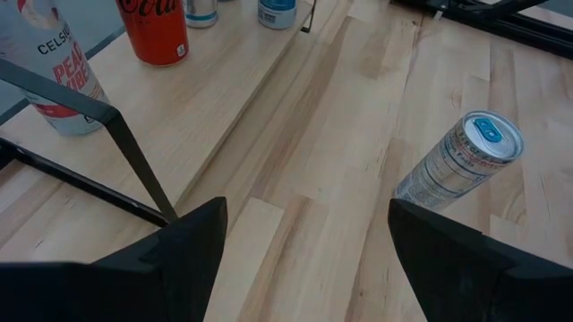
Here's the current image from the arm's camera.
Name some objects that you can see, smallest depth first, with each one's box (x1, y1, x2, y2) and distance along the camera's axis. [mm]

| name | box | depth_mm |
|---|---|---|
| white Celsius can | [0, 0, 108, 135] | 206 |
| silver can | [395, 111, 524, 210] | 234 |
| red Coca-Cola can | [116, 0, 189, 66] | 309 |
| wooden shelf | [0, 0, 311, 208] | 320 |

